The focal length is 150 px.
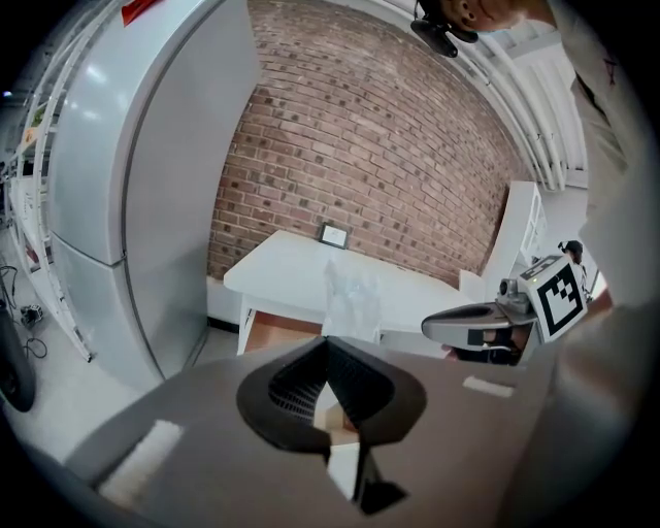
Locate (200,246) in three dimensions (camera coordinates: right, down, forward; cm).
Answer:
(-60.8, -6.8, 61.8)

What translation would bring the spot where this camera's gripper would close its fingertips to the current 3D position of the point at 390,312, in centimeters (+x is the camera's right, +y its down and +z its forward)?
(13.1, 6.4, 21.8)

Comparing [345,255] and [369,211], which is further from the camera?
[369,211]

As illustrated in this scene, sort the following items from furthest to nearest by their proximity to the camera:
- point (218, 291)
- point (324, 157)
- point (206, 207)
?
point (218, 291) → point (324, 157) → point (206, 207)

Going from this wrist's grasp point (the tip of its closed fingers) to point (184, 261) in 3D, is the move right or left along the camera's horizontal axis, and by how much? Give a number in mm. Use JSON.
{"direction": "left", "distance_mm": 593}

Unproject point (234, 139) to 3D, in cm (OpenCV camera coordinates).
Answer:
(-47.6, -61.8, 59.9)

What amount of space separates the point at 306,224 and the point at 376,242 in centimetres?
43.4

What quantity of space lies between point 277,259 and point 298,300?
0.18m

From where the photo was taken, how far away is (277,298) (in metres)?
0.25

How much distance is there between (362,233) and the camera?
887mm

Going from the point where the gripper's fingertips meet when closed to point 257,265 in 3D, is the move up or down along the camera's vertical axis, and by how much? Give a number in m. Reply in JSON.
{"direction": "up", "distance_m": 0.044}

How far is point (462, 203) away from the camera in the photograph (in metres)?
0.94

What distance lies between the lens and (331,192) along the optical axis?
77.9 centimetres

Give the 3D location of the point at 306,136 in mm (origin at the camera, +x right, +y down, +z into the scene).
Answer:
(-110, -630, 659)

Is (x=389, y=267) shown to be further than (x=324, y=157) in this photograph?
Yes

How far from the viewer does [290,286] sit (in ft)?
0.98

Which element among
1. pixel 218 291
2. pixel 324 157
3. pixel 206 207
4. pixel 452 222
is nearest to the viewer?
pixel 206 207

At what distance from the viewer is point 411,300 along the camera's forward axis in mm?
453

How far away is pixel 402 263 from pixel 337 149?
81.4 cm

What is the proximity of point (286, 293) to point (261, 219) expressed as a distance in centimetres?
63.4

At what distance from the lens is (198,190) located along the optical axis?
0.47 m

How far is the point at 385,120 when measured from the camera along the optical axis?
0.68 metres

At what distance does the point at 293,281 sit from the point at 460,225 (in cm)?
134.5

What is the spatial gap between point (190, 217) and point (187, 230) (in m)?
0.05

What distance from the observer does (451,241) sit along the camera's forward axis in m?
1.03

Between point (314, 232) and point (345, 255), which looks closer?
point (345, 255)

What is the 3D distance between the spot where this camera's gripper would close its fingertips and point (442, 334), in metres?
0.14
